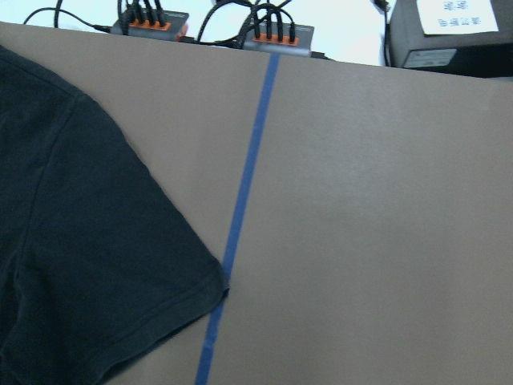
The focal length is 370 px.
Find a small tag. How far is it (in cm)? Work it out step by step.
Position in the image: (442, 16)
Endpoints: (420, 17), (494, 17)
Size in the image = 494 - 420 = 74 px
Real size ≈ 8.0 cm
Depth = focal length × real size / size in the image = 370 × 8.0 / 74 = 40.0 cm
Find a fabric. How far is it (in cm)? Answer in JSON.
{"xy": [107, 272], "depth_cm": 32.8}
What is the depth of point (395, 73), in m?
0.365
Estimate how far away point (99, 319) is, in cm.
31.8
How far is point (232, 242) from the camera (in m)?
0.330
